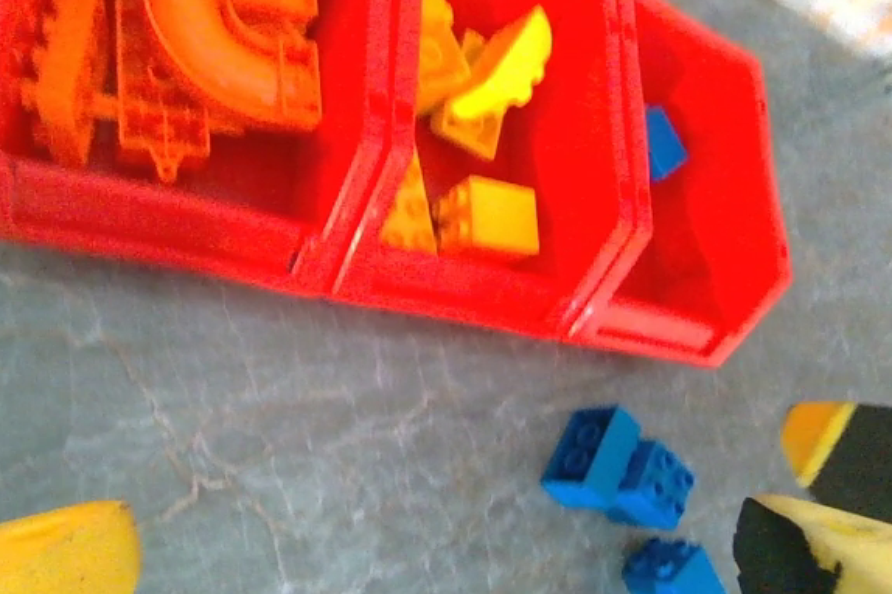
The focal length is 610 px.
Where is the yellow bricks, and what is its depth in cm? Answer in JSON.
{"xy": [494, 215], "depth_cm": 28.5}
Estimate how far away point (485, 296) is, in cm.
26.7
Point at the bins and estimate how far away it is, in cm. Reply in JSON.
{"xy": [154, 226], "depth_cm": 20.4}
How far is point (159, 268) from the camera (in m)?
0.24
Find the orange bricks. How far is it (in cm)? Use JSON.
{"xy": [216, 38], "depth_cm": 22.8}
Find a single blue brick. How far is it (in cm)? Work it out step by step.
Pixel: (665, 140)
Edges: (664, 109), (670, 174)
Span in the image = sqrt((670 - 664)^2 + (174 - 109)^2) = 65 px
True span ≈ 4.1 cm
Depth = focal length * true span / span in the image = 610 * 4.1 / 65 = 38.5 cm
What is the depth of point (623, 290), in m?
0.37
